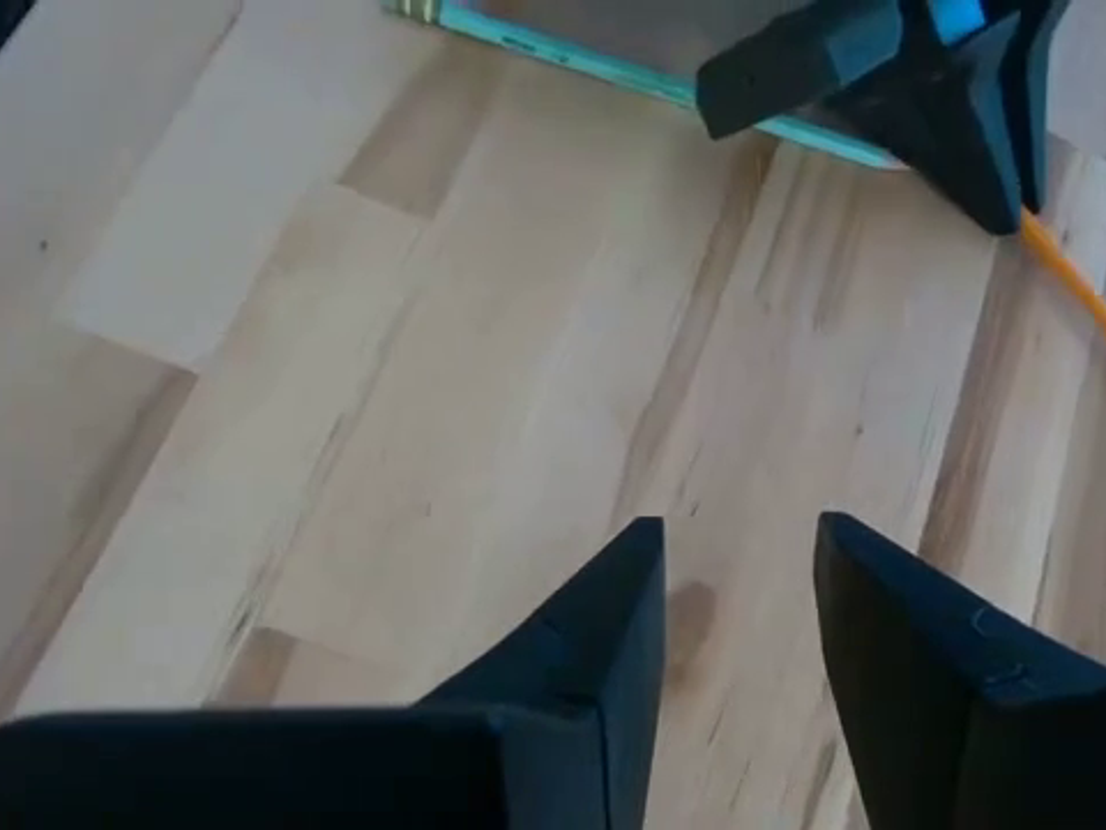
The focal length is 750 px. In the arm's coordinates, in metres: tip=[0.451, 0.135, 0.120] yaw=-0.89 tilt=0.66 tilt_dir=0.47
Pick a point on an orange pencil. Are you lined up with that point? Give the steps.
Orange pencil: at (1038, 238)
Going straight down, the gripper lands at: (635, 590)
Error right in the picture ≈ 0.142 m
Error up in the picture ≈ 0.124 m
Picture right, in the arm's axes = (cos(yaw), sin(yaw)) = (cos(-0.89), sin(-0.89)) = (0.629, -0.777)
Picture up, in the arm's axes = (-sin(yaw), cos(yaw)) = (0.777, 0.629)
Move = error right * picture right + error up * picture up = 0.142 * (0.629, -0.777) + 0.124 * (0.777, 0.629) = (0.186, -0.032) m
Goal = tip + move = (0.451, 0.135) + (0.186, -0.032) = (0.637, 0.103) m
Distance to move = sqrt(0.186^2 + (-0.032)^2) = 0.189 m
Lined up (within 0.02 m)? 0.189 >= 0.02, so no
